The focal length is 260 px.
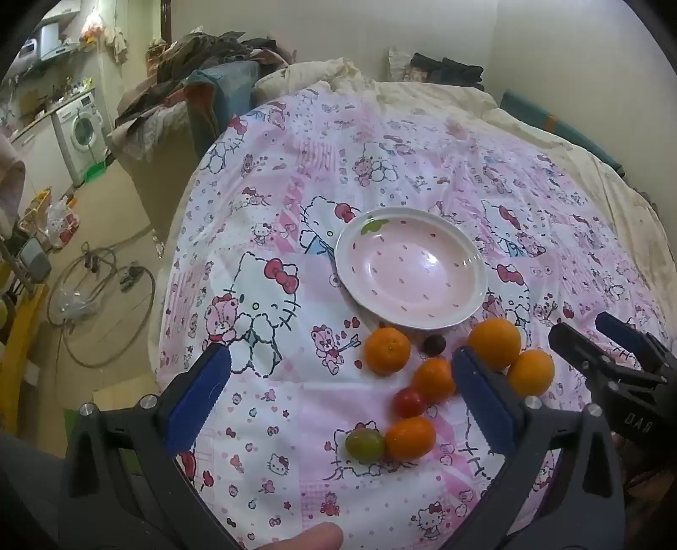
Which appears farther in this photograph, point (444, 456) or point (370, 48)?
point (370, 48)

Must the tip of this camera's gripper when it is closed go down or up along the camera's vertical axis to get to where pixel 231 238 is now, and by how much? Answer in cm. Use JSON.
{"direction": "up", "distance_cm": 7.7}

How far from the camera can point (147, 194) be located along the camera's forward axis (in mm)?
676

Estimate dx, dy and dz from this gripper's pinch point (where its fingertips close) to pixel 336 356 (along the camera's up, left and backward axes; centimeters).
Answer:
(-4.5, 0.3, -10.8)

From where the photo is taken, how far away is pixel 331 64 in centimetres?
80.1

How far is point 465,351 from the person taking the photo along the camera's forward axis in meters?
0.093

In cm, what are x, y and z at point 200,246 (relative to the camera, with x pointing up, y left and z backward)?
(3.5, 19.6, -32.9)

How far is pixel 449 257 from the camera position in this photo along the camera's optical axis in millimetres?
350

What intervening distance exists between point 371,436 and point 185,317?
0.233 m

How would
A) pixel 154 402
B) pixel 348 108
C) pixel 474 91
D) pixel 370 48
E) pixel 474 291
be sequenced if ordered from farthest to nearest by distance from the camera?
pixel 370 48
pixel 474 91
pixel 348 108
pixel 474 291
pixel 154 402

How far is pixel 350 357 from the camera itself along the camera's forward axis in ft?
0.799

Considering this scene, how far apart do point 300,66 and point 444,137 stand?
1.919 feet

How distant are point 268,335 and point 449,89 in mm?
1435

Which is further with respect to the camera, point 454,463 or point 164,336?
point 164,336

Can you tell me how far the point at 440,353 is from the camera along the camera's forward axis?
257 millimetres

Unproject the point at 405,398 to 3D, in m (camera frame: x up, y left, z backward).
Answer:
(-0.112, -0.058, -0.205)

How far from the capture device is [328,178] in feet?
1.437

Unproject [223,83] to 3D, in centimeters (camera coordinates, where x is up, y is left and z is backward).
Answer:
(34.0, 21.1, -34.7)

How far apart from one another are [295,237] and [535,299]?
0.364 metres

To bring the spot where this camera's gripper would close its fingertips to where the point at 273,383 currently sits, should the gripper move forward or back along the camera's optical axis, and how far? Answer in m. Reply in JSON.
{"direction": "forward", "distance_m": 0.082}

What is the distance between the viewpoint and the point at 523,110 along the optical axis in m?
0.990

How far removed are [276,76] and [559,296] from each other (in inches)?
37.23

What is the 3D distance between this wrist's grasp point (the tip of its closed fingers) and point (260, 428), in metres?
0.124

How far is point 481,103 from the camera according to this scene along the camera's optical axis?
39.13 inches

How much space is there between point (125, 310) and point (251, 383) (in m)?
0.924

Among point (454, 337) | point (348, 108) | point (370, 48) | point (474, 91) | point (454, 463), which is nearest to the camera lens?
point (454, 463)

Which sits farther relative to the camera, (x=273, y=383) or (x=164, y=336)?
(x=164, y=336)
